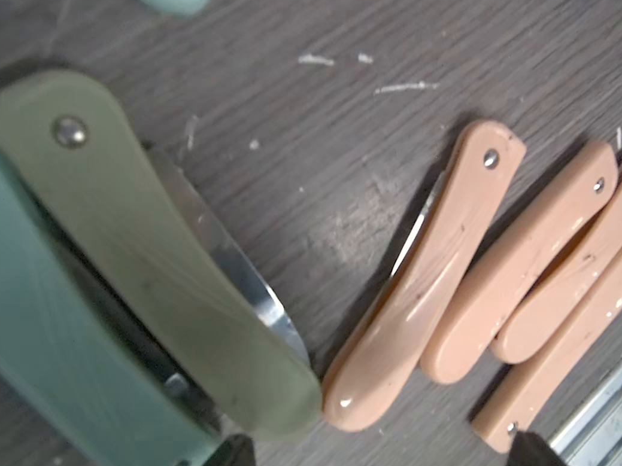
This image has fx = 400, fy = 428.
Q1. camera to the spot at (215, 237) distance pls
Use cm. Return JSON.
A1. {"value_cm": 10.3}

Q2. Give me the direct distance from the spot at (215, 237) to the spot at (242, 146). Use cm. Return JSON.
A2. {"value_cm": 2.2}

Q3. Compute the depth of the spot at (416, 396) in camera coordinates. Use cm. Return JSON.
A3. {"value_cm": 13.6}

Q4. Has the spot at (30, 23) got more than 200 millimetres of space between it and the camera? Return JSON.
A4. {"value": false}

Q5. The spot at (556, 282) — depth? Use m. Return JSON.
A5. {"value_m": 0.132}

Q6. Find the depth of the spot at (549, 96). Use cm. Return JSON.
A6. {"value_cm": 12.5}

